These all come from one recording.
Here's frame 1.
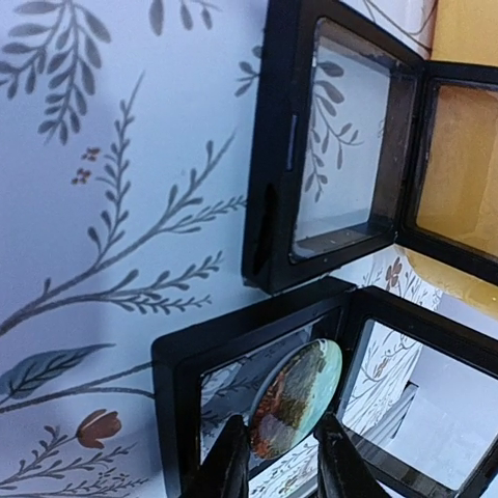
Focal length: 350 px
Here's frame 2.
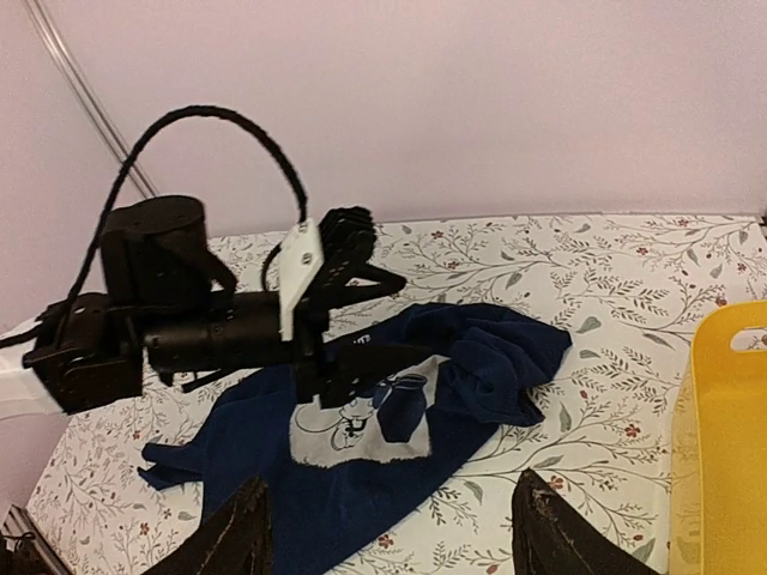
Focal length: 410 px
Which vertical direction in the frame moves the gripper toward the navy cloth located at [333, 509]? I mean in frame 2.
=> down
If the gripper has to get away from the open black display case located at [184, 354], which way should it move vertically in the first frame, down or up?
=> down
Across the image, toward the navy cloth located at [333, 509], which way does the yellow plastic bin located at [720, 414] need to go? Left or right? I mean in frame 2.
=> left
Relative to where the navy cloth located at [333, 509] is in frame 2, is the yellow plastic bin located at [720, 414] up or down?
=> up
